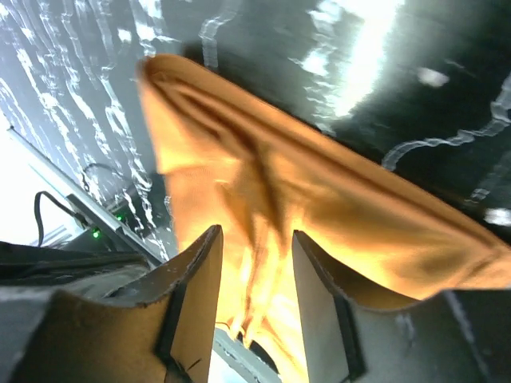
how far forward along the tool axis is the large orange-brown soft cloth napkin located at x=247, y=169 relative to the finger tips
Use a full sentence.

The gripper's remaining advance to be level with the large orange-brown soft cloth napkin located at x=247, y=169 is 2.3 centimetres.

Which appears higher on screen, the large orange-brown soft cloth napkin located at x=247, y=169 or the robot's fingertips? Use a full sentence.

The large orange-brown soft cloth napkin located at x=247, y=169 is higher in the photo.

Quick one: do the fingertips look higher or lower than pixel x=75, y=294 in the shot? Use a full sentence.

The fingertips are higher in the shot.

